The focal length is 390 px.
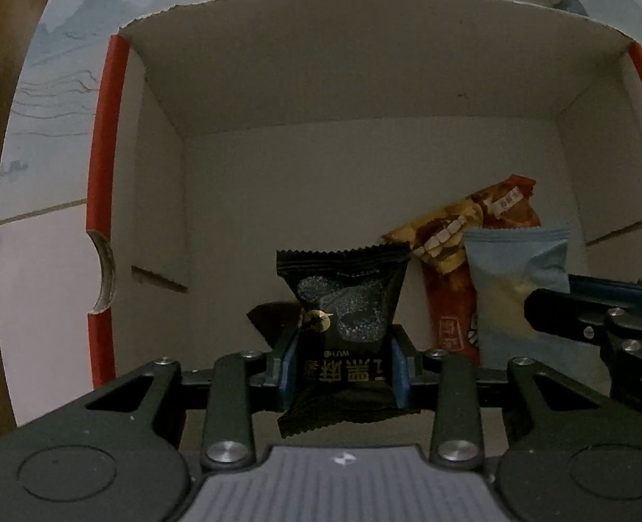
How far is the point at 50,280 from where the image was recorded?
0.740ft

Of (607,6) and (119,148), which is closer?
(119,148)

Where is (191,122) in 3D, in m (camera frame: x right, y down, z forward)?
(-0.080, -0.083, 0.220)

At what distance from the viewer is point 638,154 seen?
0.555 ft

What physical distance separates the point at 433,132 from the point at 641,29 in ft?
1.156

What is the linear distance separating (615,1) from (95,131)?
1.732ft

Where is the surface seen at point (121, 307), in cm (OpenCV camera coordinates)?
(-7.4, 1.8, 13.3)

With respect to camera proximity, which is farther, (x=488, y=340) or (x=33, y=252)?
(x=33, y=252)

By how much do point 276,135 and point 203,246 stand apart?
8.2 cm

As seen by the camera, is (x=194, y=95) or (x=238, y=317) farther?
(x=238, y=317)

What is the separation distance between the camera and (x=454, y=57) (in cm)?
18.4

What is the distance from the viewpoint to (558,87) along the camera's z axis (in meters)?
0.206

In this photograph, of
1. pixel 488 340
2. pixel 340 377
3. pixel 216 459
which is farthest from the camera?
pixel 488 340

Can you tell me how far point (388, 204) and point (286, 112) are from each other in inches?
3.30

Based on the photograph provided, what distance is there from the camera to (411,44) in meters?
0.174

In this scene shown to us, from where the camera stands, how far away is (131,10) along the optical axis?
260 millimetres

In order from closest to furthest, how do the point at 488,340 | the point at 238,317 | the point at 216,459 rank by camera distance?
the point at 216,459
the point at 488,340
the point at 238,317

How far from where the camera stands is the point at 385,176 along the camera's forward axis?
0.238m

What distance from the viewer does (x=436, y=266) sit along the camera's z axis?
202 mm

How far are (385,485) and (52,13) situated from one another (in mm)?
439

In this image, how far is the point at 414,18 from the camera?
0.156m

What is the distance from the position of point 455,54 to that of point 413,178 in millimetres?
83

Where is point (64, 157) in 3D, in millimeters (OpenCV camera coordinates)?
(-190, -73, 238)
